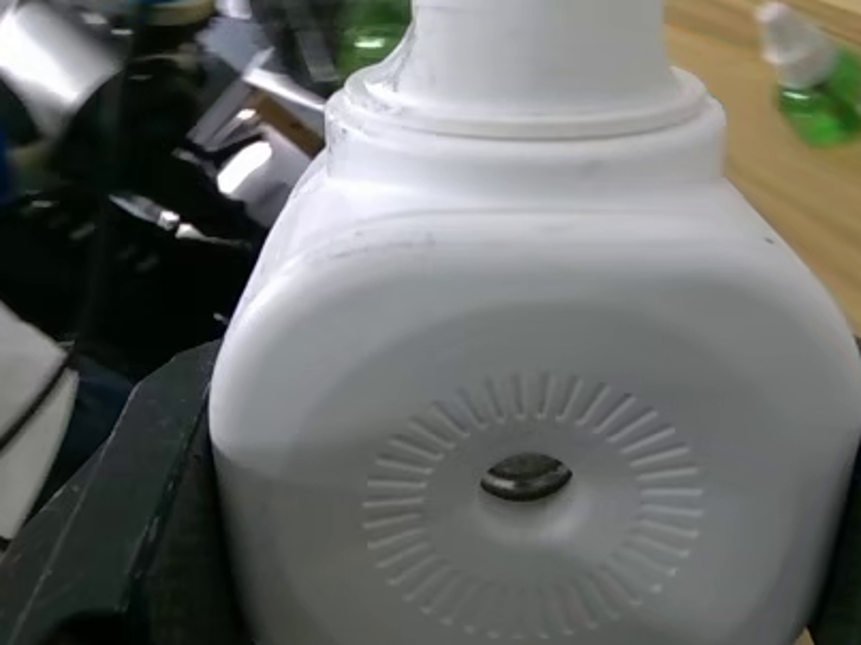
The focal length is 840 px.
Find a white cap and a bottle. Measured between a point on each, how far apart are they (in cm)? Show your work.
White cap: pixel (804, 54), depth ≈ 36.4 cm
Bottle: pixel (832, 97), depth ≈ 38.6 cm
Offset across the image ≈ 2.7 cm
Depth offset = 38.6 - 36.4 = 2.2 cm
Straight-line distance = sqrt(offset across the image^2 + depth offset^2) = sqrt(2.7^2 + 2.2^2) = 3.5 cm
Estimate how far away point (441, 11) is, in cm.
6.8
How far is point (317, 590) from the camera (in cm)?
7.6
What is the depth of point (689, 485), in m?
0.073
